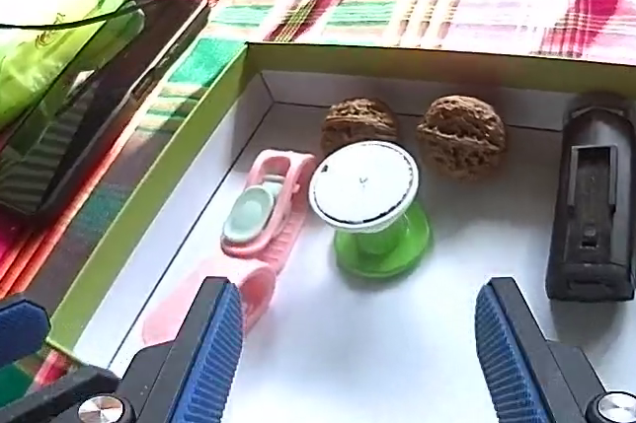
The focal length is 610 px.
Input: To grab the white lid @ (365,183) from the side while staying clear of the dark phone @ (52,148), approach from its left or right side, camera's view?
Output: right
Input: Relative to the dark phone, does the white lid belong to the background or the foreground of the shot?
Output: the foreground
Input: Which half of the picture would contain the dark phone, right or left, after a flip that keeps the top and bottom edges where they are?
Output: right
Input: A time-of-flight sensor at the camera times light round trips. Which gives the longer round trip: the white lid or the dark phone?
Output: the dark phone
